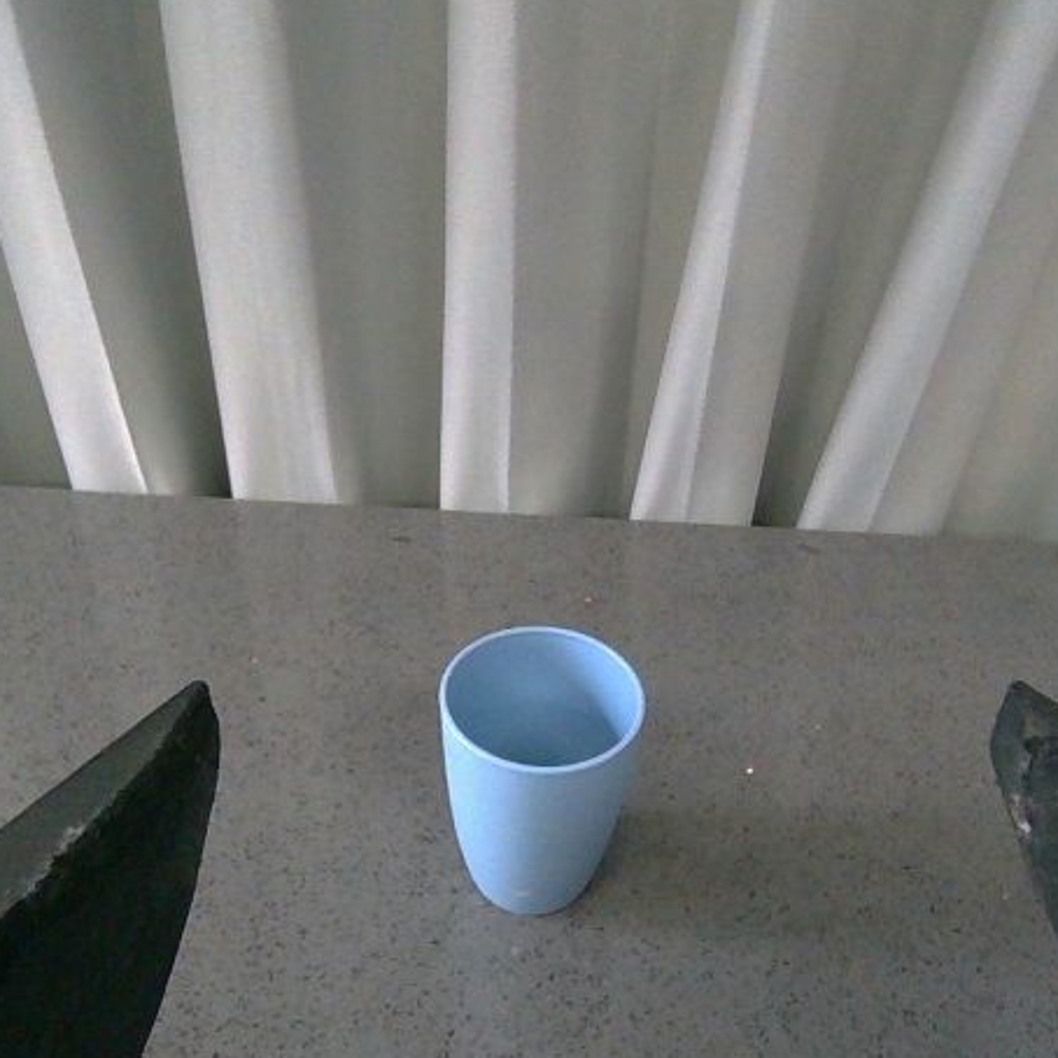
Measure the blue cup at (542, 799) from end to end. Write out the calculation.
True span ~ 11.8 cm
Endpoints: (542, 628), (542, 912)
Span in pixels = 912 - 628 = 284 px
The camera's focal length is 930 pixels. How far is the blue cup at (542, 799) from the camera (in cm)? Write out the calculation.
Distance = focal length * true span / span in pixels = 930 * 11.8 / 284 = 38.6 cm
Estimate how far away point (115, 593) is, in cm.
57.5
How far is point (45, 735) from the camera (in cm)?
47.3
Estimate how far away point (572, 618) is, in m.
0.563
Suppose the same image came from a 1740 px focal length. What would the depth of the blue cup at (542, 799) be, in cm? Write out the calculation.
Distance = focal length * true span / span in pixels = 1740 * 11.8 / 284 = 72.3 cm
